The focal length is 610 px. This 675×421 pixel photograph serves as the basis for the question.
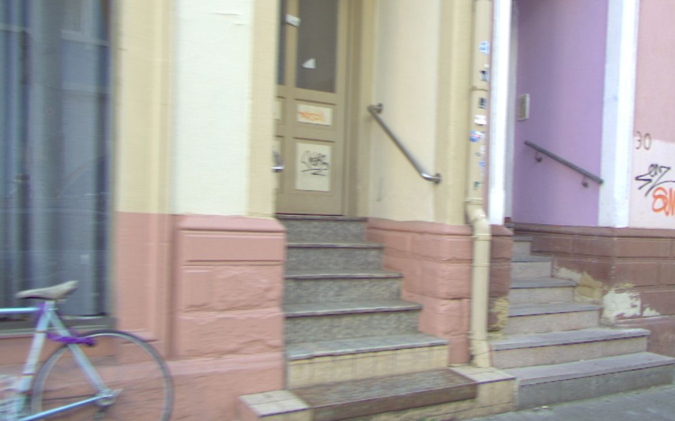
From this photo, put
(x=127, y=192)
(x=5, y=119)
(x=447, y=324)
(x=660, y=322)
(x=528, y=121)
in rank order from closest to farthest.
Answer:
(x=127, y=192), (x=5, y=119), (x=447, y=324), (x=660, y=322), (x=528, y=121)

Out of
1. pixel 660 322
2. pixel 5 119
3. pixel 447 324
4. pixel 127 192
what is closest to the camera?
pixel 127 192

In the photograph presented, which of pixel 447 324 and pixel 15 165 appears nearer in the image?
pixel 15 165

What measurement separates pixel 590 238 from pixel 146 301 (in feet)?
13.0

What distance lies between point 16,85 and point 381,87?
2.73 meters

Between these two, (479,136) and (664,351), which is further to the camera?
(664,351)

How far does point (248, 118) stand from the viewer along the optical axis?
3609mm

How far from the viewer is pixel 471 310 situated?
435 cm

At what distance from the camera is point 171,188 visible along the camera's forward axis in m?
3.39

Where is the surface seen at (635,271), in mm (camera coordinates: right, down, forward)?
(2677, 529, 5426)

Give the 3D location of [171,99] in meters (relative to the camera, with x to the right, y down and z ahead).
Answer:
(-0.92, -0.58, 3.36)

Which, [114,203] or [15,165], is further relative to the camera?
[15,165]

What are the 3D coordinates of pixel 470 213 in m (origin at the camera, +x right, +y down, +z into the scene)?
(0.95, 0.02, 4.32)

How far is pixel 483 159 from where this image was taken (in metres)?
4.54

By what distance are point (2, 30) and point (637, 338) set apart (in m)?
5.35

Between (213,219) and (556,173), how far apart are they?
3.75 metres

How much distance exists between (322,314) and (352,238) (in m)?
1.18

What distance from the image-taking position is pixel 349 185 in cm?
527

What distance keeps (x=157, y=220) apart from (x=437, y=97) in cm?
223

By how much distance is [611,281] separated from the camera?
534 cm

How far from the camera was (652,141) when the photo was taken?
5662 millimetres

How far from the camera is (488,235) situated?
14.8ft

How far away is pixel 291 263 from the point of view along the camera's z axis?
4540 mm
